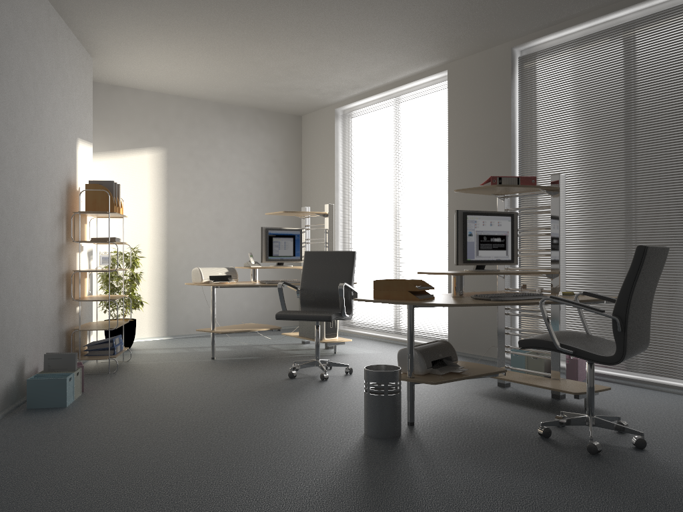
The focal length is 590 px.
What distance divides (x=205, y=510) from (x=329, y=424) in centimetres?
127

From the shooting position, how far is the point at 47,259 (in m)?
4.58

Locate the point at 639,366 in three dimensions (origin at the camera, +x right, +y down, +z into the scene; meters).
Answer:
(2.31, 0.85, 4.58)

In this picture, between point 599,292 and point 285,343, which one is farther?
point 285,343

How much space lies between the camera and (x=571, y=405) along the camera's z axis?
395cm

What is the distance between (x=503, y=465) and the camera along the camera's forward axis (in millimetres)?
2813

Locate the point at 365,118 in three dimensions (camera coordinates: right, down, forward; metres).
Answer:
(0.31, -1.75, 7.50)

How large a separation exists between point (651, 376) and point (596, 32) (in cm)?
280

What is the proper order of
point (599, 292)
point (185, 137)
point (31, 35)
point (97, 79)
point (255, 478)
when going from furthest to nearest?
point (185, 137) → point (97, 79) → point (599, 292) → point (31, 35) → point (255, 478)

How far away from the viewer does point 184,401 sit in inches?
160

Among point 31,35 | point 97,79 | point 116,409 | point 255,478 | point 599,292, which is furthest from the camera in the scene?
point 97,79

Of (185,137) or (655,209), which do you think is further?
(185,137)

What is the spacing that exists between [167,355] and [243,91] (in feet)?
10.7

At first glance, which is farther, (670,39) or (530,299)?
(670,39)

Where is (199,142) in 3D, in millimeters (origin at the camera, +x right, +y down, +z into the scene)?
(-1797, -1435, 7466)

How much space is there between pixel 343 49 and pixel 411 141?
1446mm

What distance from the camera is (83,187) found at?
5.60 meters

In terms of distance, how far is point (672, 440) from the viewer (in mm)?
3188

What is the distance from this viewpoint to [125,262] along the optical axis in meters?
6.63

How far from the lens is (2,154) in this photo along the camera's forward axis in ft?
12.2

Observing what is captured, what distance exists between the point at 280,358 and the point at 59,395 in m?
2.28

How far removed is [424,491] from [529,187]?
2280 mm

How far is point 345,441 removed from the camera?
3182 millimetres
